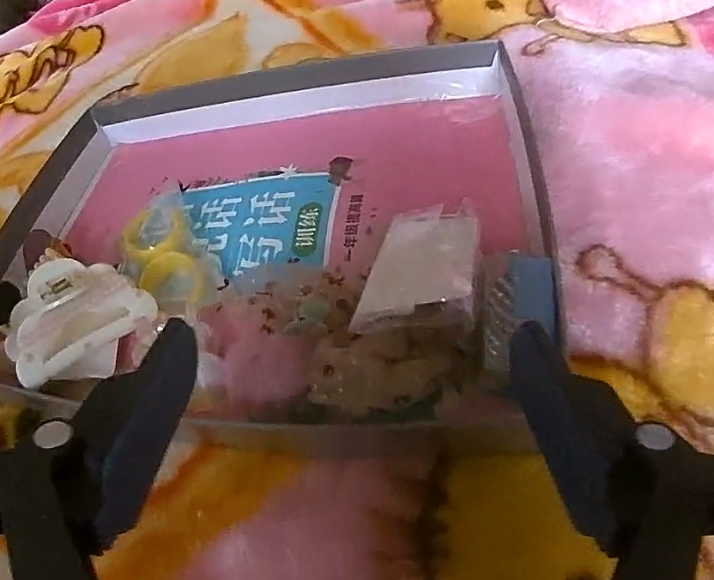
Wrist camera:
* **camera-to-point (81, 502) distance:** 7.0 cm
* **shallower of point (127, 226) and point (172, 58):** Point (127, 226)
* **farthest of point (69, 105) and point (131, 394):** Point (69, 105)
* **sensor-to-point (444, 75) distance:** 30.0 cm
* **measured depth of point (688, 341):** 17.9 cm
* **3D distance between point (131, 394) and point (81, 502):** 2.5 cm
* **point (127, 226) → point (69, 105) length:** 25.9 cm
